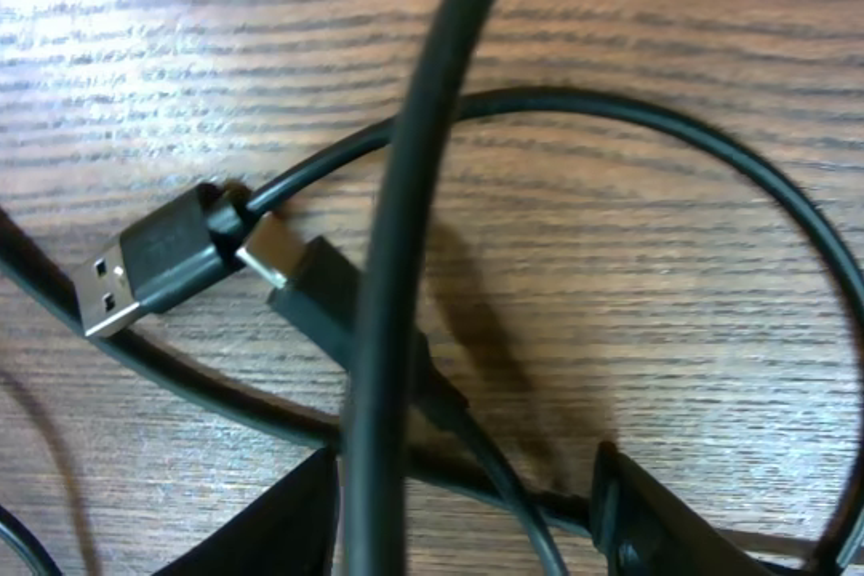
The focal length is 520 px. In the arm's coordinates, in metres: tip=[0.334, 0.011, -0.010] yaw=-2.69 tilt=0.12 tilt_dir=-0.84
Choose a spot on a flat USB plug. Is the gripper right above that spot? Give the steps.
Flat USB plug: at (148, 274)
Spot straight below the gripper: (470, 471)
Error right in the picture ~ -0.051 m
Error up in the picture ~ 0.038 m
Picture right, in the arm's axes = (cos(yaw), sin(yaw)) = (cos(-2.69), sin(-2.69)) = (-0.900, -0.436)
Picture up, in the arm's axes = (-sin(yaw), cos(yaw)) = (0.436, -0.900)
Move = error right * picture right + error up * picture up = -0.051 * (-0.900, -0.436) + 0.038 * (0.436, -0.900) = (0.062, -0.012) m
Target = tip + move = (0.334, 0.011) + (0.062, -0.012) = (0.396, -0.001) m
Length of the move = sqrt(0.062**2 + (-0.012)**2) = 0.063 m
Lined up (within 0.02 m)? 0.063 >= 0.02, so no
